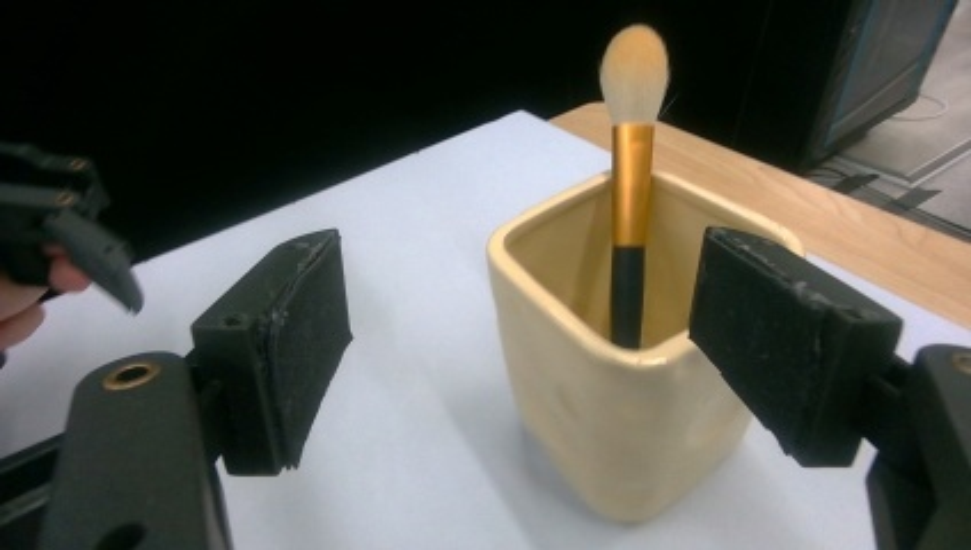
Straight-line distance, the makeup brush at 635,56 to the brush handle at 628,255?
Roughly 7.5 centimetres in a straight line.
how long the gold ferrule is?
4.6 centimetres or so.
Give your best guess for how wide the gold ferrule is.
I'd say 1.4 centimetres.
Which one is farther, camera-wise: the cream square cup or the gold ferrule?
That's the gold ferrule.
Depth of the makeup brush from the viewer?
Around 18.7 centimetres.
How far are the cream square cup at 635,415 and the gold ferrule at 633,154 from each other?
Best guess: 9.9 centimetres.
